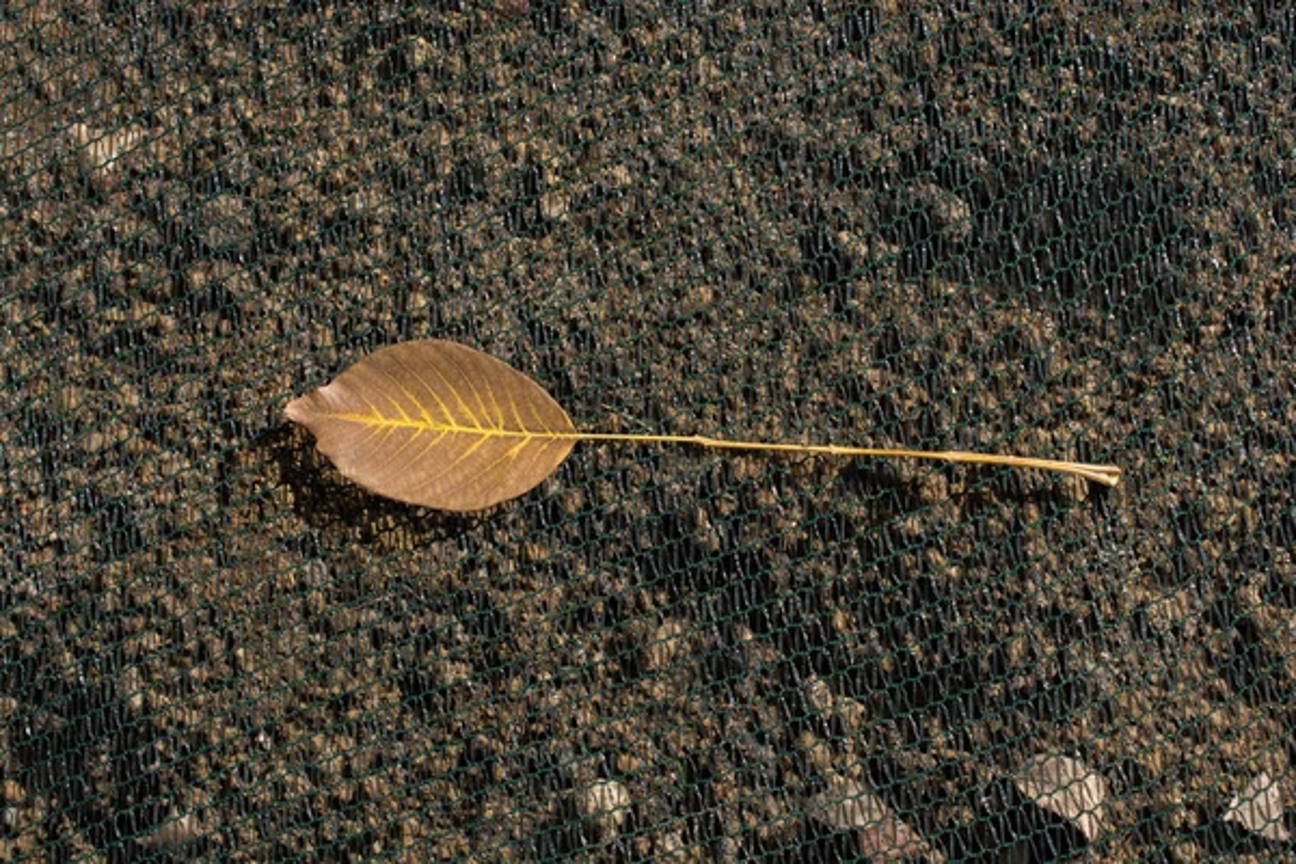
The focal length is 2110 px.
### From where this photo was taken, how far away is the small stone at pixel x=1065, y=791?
386 mm.

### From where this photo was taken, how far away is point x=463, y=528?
397 mm.

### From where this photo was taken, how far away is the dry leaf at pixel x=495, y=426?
389 mm.

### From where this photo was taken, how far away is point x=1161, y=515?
392 mm.

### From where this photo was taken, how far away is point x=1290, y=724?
387 mm.

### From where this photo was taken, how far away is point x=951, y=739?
388 mm.

